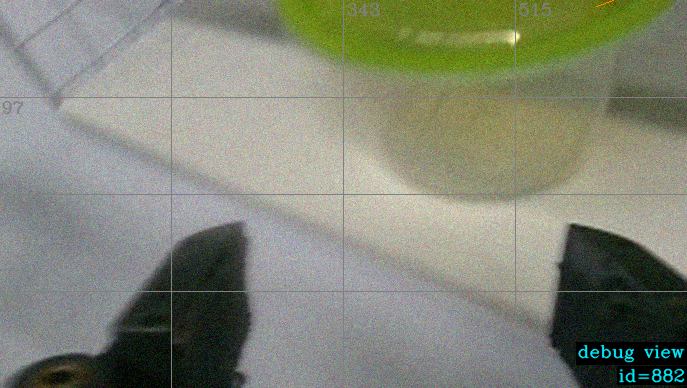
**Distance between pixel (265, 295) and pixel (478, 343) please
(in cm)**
7.2 cm.

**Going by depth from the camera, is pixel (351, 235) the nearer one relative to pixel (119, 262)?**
Yep.

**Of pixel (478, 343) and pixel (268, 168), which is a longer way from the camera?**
Pixel (268, 168).

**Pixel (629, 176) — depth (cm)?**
17.4 cm.

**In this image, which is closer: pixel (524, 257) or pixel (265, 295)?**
Pixel (524, 257).

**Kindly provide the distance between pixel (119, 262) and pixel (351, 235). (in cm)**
9.4 cm.

